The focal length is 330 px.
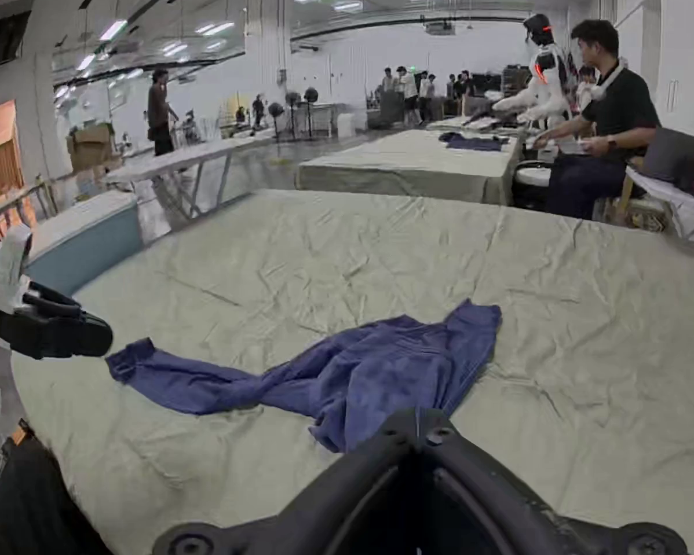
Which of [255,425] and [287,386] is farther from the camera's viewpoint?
[287,386]

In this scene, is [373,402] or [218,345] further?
[218,345]

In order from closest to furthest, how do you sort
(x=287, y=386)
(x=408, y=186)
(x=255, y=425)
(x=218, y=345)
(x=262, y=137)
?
(x=255, y=425) < (x=287, y=386) < (x=218, y=345) < (x=262, y=137) < (x=408, y=186)

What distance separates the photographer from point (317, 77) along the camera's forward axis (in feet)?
22.57

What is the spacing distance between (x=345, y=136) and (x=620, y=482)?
23.481ft

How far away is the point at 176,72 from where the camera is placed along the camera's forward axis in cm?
696.1

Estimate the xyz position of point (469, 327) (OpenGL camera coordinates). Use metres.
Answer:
(0.195, -0.083, -0.499)

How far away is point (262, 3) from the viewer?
617.1 centimetres

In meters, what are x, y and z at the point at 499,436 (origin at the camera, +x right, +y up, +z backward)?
(0.173, -0.196, -0.335)

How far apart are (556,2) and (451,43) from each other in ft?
8.41

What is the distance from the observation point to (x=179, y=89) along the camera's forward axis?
709.2 cm

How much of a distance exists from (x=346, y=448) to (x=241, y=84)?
8783mm

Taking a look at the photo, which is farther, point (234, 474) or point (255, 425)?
point (255, 425)

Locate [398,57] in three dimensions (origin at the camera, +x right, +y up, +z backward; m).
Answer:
(0.910, 4.978, -6.312)

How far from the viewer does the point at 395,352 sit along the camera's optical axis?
47.5 centimetres

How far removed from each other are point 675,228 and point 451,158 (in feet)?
4.04

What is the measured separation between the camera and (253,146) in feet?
4.01

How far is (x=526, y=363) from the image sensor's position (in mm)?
421

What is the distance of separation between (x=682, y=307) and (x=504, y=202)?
101.7cm

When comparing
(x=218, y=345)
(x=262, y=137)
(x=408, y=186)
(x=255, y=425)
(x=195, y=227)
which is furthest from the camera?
(x=408, y=186)

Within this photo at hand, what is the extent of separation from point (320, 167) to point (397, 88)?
603.9cm

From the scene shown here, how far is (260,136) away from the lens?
4.228 ft

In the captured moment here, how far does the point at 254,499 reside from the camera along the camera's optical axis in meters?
0.32
